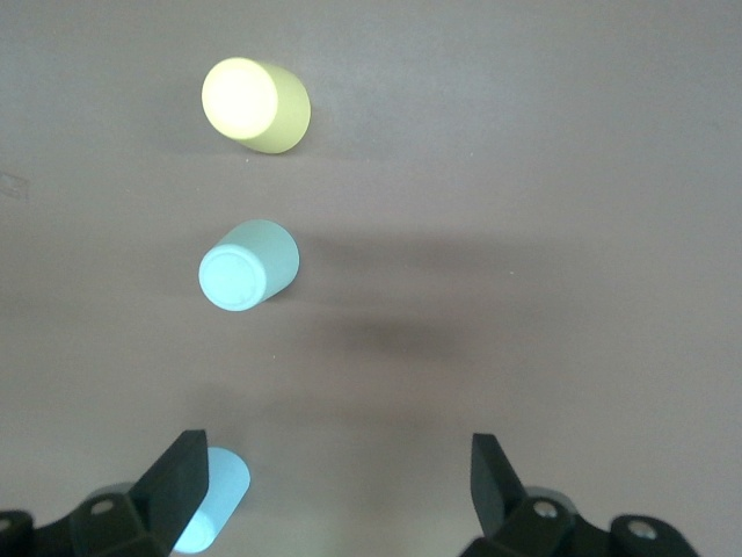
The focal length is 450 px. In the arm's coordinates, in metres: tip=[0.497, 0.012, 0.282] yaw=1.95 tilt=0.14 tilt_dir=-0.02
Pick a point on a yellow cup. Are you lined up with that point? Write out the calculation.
Yellow cup: pixel (256, 101)
Going straight down, the gripper lands at: (375, 270)
Offset right in the image ≈ -0.082 m
Offset up in the image ≈ 0.146 m
Image right, in the arm's axes = (cos(yaw), sin(yaw)) = (cos(1.95), sin(1.95)) = (-0.370, 0.929)
Image up, in the arm's axes = (-sin(yaw), cos(yaw)) = (-0.929, -0.370)
Move = offset right × image right + offset up × image up = -0.082 × (-0.370, 0.929) + 0.146 × (-0.929, -0.370) = (-0.105, -0.130) m
New position = tip + move = (0.497, 0.012) + (-0.105, -0.130) = (0.392, -0.118) m
Length of the move = √((-0.105)² + (-0.130)²) = 0.167 m
Lined up (within 0.02 m)? 0.167 ≥ 0.02, so no
